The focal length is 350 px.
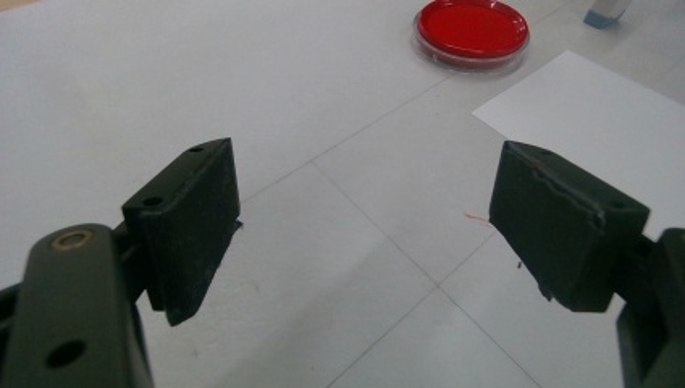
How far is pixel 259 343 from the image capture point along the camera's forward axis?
0.138 metres

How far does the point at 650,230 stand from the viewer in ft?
0.544

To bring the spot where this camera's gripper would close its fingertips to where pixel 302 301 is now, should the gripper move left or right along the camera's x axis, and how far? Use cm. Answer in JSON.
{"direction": "left", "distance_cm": 2.1}

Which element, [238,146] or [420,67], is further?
[420,67]

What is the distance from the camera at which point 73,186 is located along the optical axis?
183mm

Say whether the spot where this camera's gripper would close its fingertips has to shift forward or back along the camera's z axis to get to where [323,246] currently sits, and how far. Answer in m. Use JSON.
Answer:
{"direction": "forward", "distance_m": 0.055}

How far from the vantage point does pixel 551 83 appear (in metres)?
0.230

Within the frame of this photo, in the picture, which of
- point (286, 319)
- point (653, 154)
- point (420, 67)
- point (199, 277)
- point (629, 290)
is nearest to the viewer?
point (629, 290)

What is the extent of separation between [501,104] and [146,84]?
0.231 meters

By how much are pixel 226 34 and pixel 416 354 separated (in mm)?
254

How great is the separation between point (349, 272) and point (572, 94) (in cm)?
18.7

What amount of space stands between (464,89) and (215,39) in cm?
18.4

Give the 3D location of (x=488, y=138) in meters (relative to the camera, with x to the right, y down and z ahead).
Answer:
(0.084, -0.032, 0.201)

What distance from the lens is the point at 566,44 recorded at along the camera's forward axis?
0.254 meters

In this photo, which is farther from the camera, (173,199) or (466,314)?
(466,314)

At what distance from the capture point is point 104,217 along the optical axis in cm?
17.2

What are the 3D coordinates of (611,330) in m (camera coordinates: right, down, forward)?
(0.108, 0.055, 0.140)

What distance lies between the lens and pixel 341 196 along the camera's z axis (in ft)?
0.587

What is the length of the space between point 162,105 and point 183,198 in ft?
0.562

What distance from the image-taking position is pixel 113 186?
18.3 cm

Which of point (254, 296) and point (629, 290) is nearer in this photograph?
point (629, 290)

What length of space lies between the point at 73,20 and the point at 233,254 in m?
0.263

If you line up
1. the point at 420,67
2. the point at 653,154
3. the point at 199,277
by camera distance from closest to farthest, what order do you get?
the point at 199,277, the point at 653,154, the point at 420,67

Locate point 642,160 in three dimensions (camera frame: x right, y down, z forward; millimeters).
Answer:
(164, -18, 191)

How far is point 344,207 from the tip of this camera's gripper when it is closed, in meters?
0.068

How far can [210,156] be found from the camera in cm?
9.4

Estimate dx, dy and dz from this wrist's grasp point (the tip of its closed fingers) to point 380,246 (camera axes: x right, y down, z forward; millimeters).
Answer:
(13, 29, 55)
